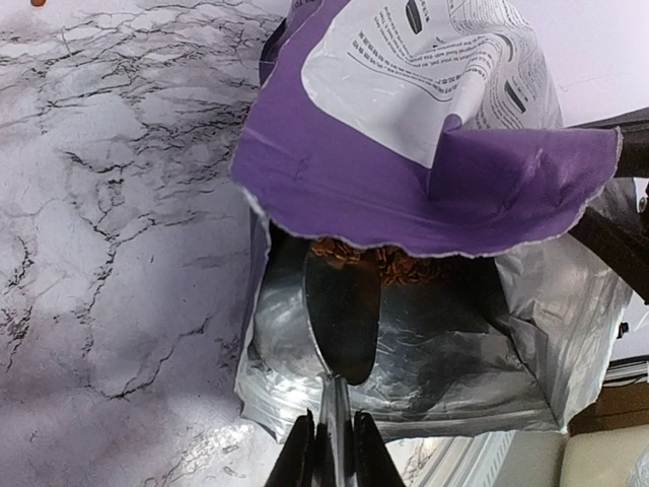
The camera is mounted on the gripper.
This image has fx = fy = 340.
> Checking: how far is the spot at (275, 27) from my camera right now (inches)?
about 8.8 in
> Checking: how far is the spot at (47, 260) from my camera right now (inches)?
about 3.8 in
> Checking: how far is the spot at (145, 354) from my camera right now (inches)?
about 4.5 in
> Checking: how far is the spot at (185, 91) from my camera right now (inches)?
about 6.2 in
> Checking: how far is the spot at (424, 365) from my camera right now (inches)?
about 6.2 in
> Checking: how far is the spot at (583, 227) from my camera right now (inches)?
about 3.3 in
